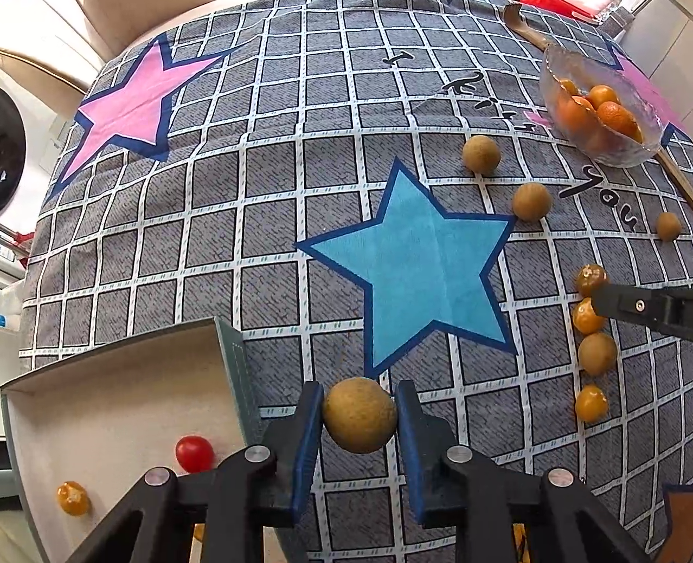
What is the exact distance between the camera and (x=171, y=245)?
0.203m

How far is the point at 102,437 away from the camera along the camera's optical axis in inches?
6.24

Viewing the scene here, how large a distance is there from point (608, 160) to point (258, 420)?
0.306 meters

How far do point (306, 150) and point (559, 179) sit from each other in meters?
0.183

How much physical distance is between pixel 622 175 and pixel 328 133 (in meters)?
0.249

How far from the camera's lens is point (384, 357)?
6.82 inches

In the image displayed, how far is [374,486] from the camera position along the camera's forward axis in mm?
151

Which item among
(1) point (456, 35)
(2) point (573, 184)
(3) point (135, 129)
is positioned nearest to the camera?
(2) point (573, 184)

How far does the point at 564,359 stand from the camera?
0.546 ft

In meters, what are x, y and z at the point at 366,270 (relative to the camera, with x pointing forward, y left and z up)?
(0.189, -0.011, 0.006)

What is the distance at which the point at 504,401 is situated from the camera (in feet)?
0.530

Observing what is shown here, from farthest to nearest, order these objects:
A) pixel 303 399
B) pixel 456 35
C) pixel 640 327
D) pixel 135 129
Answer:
pixel 456 35 → pixel 135 129 → pixel 640 327 → pixel 303 399

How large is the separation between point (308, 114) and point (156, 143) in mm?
130

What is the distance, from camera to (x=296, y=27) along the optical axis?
0.277m

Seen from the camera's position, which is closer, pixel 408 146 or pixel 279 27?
pixel 408 146

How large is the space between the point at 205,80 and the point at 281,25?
0.104 meters

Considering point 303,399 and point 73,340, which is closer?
point 303,399

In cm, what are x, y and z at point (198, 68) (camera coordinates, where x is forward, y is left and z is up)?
(26.9, 15.4, 22.2)

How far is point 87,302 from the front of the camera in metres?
0.193

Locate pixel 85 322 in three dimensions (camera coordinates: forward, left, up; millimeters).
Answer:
(188, 191, -26)

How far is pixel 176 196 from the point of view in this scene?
0.685 ft

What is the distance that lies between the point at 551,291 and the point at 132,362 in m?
0.260

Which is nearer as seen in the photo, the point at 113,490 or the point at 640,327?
the point at 113,490
